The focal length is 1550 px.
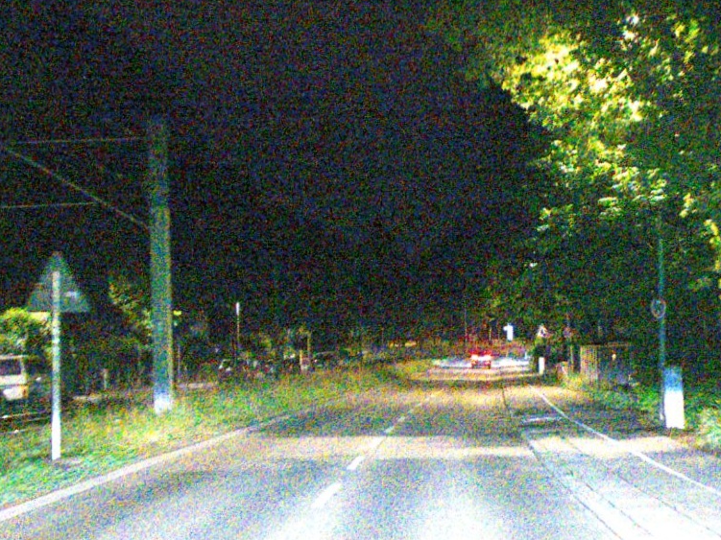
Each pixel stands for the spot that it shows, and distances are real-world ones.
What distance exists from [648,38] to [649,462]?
689cm

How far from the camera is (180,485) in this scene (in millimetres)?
18788

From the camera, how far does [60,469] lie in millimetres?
19259

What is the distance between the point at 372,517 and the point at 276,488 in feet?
10.9

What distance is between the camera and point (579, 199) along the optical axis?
3255 cm

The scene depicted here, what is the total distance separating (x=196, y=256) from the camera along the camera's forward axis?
3070 inches

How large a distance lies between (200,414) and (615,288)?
8.91 m

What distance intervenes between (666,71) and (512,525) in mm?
12301

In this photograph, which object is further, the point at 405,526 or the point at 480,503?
the point at 480,503

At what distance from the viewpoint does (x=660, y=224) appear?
31504mm

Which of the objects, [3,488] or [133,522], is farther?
[3,488]

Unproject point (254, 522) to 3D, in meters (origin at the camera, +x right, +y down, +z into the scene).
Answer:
(-1.01, 2.29, 14.75)

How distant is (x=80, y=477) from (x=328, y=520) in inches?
209

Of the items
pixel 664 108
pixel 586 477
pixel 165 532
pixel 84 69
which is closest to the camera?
pixel 165 532

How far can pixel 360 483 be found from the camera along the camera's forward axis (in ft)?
62.0

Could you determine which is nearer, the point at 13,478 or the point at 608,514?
the point at 608,514

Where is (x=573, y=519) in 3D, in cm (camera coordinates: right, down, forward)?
(205, 229, 1470)

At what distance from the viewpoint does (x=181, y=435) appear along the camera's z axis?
28.5 m

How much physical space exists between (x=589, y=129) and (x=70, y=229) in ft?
106

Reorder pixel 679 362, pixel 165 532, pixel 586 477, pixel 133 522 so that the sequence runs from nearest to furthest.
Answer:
pixel 165 532 < pixel 133 522 < pixel 586 477 < pixel 679 362

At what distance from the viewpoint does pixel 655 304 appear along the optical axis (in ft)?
104

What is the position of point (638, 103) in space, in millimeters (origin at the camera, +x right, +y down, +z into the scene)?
(5289, -3029, 29399)

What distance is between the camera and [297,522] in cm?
1445
